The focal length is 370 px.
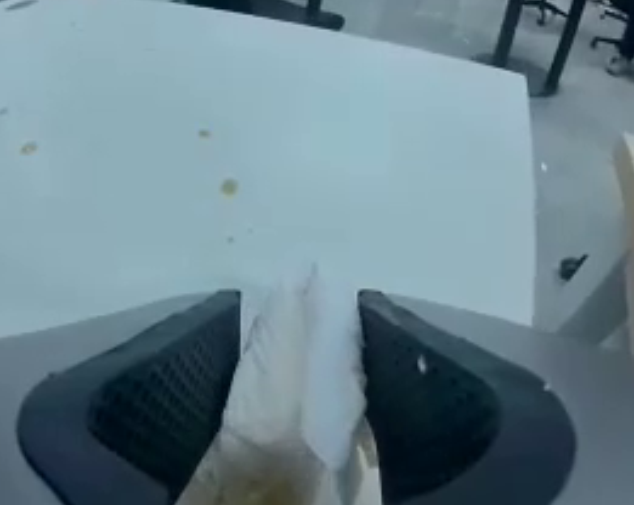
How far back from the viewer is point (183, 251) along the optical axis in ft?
0.541

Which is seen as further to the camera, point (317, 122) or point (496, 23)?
point (496, 23)

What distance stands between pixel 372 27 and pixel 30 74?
267.3 centimetres

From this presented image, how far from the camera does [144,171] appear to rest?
7.57 inches

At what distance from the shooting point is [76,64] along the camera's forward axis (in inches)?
10.52

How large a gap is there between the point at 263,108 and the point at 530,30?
11.151 feet

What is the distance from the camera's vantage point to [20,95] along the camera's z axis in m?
0.230

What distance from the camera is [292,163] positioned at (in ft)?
0.670

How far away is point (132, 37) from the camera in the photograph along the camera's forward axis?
0.307m

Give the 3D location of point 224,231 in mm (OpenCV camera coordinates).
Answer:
(-43, -9, 174)

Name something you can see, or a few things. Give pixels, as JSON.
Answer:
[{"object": "tissue", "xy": [268, 474]}]

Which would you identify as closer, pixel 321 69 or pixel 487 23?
pixel 321 69

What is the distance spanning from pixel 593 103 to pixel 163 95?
2418 mm

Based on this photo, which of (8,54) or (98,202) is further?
(8,54)

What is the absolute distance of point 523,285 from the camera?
164 millimetres

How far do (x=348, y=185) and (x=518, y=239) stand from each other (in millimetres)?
92

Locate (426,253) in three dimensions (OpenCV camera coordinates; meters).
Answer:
(0.050, 0.002, 0.173)

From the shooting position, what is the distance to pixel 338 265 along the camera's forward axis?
0.548 feet
